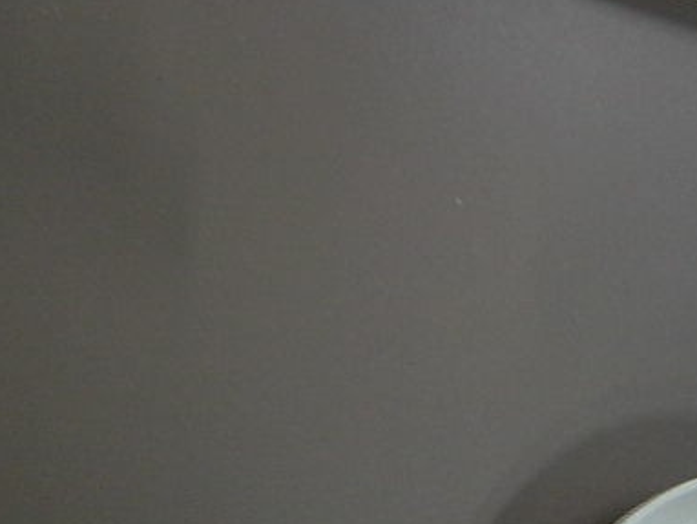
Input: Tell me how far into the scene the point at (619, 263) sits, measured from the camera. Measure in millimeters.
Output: 315 mm
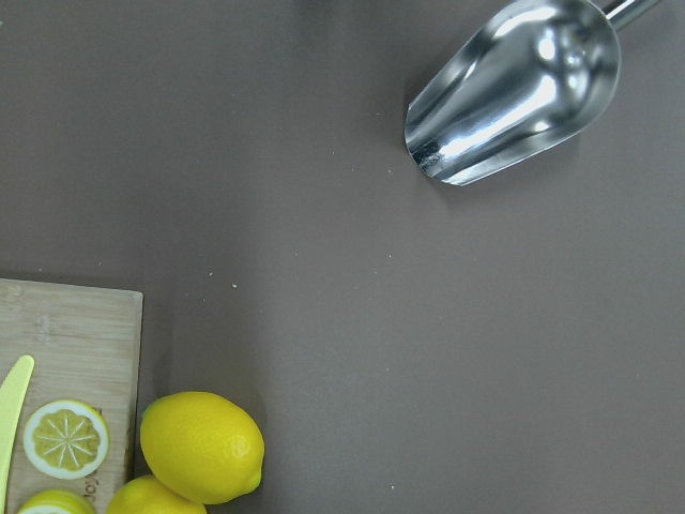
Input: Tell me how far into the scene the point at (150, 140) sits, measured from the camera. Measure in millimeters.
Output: 361 mm
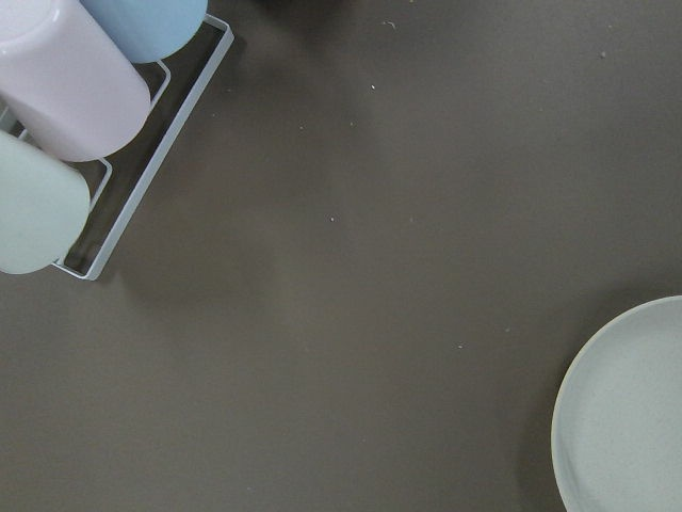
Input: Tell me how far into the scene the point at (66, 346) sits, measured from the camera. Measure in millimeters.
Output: 375 mm
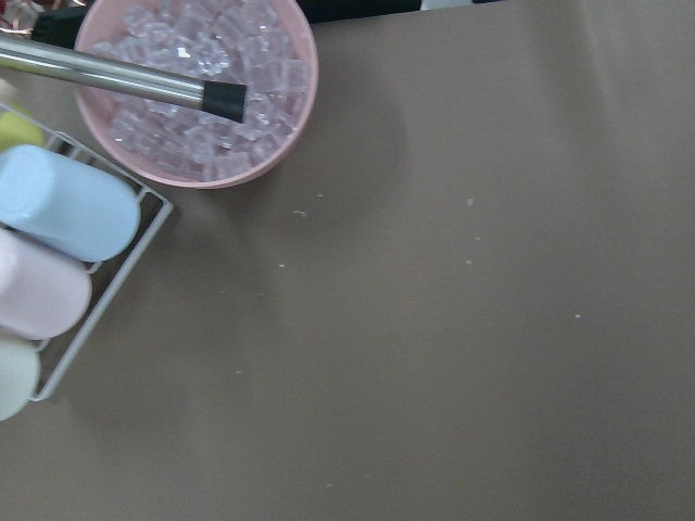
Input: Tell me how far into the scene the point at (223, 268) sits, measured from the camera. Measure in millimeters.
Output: 487 mm
